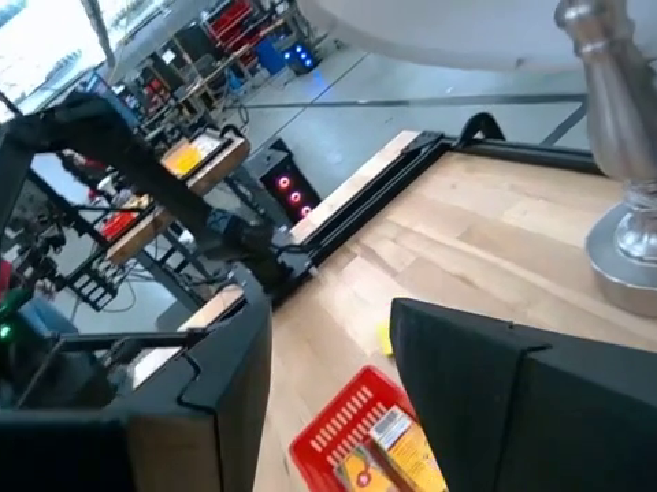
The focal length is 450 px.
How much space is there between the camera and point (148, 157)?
590 millimetres

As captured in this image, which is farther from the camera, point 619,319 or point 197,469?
point 619,319

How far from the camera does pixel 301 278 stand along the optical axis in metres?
0.721

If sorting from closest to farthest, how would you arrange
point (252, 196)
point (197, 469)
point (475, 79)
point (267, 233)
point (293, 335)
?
point (197, 469), point (293, 335), point (267, 233), point (252, 196), point (475, 79)

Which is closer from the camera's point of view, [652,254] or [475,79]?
[652,254]

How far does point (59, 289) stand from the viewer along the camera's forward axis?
1.857 meters

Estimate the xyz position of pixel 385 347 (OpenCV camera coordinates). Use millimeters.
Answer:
(64, 117, 518)

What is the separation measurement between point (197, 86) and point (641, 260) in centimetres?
492.1

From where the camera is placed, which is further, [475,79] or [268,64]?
[268,64]

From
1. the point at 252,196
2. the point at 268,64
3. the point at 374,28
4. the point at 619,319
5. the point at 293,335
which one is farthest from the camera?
the point at 268,64

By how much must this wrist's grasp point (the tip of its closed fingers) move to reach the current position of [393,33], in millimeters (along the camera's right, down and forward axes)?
(50, -190, 252)

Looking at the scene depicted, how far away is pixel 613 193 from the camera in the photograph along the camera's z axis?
49.8 cm

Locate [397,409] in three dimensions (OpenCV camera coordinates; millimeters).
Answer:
(63, 151, 417)

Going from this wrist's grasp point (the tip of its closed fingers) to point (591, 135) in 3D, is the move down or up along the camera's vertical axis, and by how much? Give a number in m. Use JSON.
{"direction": "up", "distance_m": 0.099}

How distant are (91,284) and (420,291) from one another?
1731 mm

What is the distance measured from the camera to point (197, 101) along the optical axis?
471.2cm

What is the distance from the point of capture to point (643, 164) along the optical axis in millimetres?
331

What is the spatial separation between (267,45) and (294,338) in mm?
4907

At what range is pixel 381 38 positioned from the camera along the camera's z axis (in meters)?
0.366

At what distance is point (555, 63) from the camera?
0.353m

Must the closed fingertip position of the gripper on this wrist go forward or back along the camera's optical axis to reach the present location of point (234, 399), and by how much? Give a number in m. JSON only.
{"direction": "back", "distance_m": 0.042}

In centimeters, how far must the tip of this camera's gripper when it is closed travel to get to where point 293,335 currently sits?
54.1

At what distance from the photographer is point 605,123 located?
0.326 m

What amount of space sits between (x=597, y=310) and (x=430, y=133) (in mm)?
478

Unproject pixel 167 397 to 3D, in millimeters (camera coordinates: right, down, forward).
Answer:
(-22, 21, 60)

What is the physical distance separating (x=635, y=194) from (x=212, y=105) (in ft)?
16.084

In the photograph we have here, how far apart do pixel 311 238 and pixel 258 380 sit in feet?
2.289
